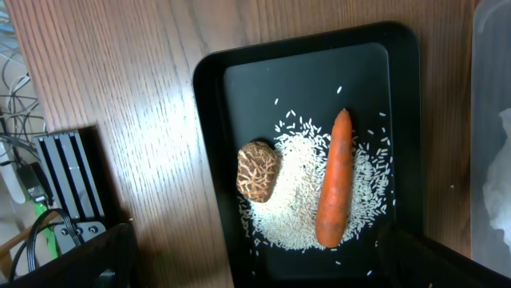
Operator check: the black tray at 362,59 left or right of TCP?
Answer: right
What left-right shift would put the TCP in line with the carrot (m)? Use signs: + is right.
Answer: 0.076
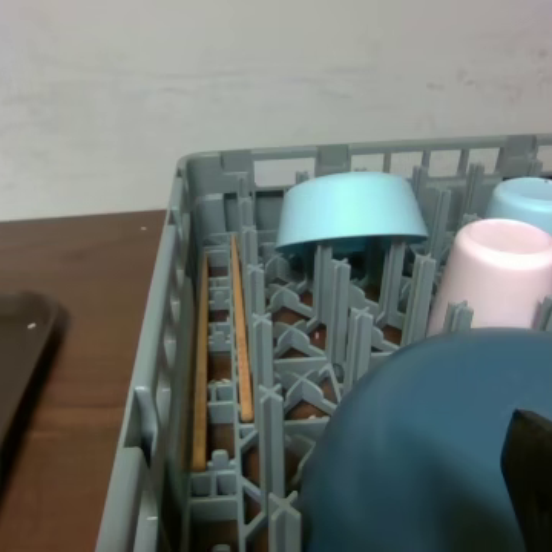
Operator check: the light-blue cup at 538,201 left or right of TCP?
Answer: right
